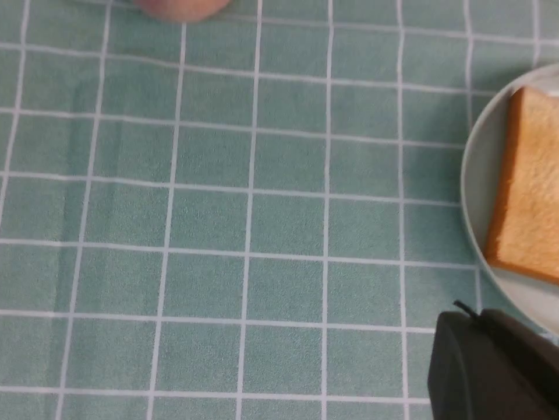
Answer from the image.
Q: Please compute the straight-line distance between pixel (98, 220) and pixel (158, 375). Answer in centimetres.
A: 9.2 cm.
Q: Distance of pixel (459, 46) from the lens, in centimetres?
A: 36.9 cm.
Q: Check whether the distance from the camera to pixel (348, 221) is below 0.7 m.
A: Yes.
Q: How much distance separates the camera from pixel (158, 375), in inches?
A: 11.0 in.
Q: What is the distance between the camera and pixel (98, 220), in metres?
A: 0.295 m.
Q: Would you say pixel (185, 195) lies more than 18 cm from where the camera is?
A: Yes.
